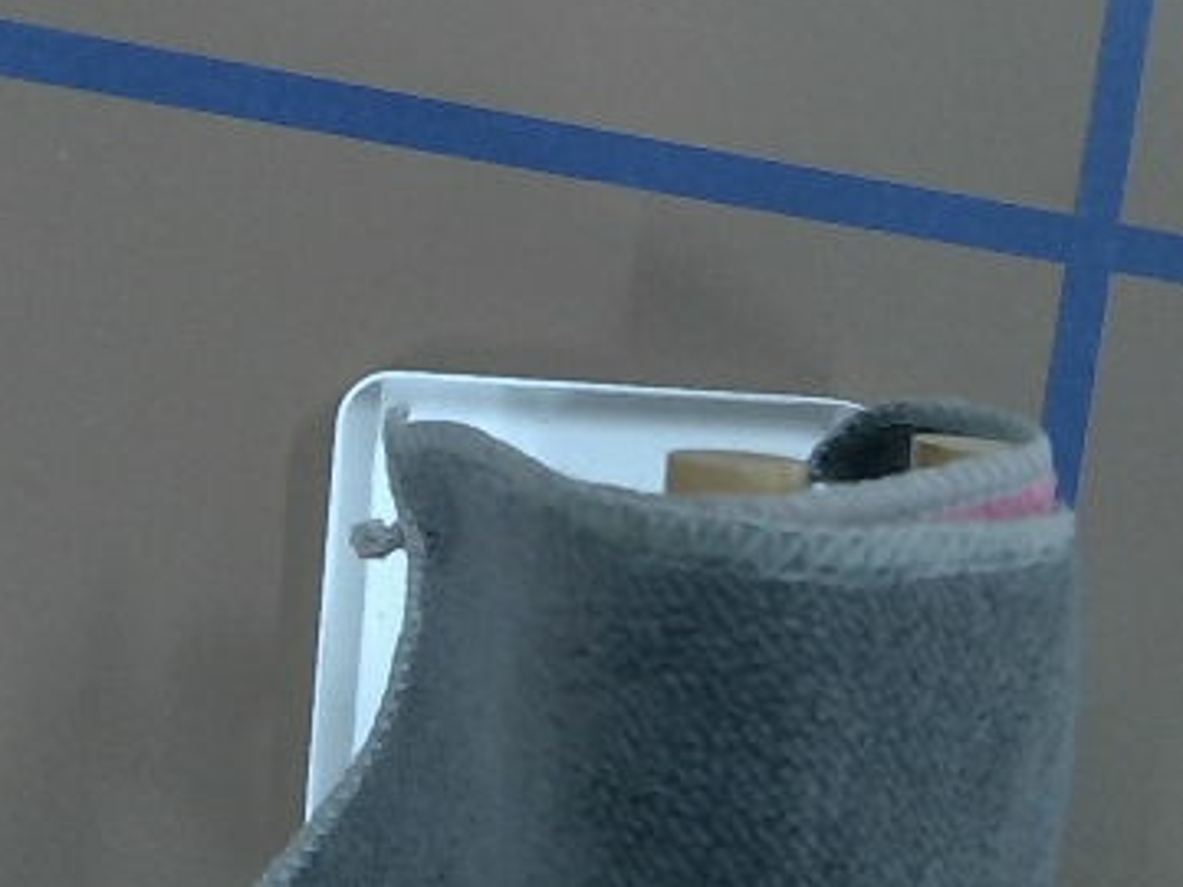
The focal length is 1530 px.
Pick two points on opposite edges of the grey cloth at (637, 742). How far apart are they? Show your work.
Real span ~ 8.6 cm
Endpoints: (369, 742), (1069, 742)
Span in pixels = 1069 - 369 = 700 px
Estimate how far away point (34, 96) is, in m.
0.270
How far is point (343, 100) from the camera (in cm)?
28.1
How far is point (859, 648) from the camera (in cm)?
15.6
